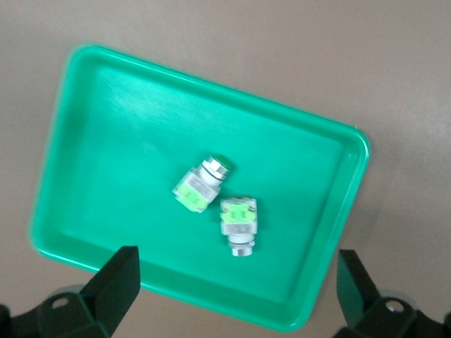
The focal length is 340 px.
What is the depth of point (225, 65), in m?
0.373
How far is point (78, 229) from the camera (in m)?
0.408
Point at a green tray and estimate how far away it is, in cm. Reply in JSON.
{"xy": [138, 122], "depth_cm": 38.5}
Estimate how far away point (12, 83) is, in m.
0.382
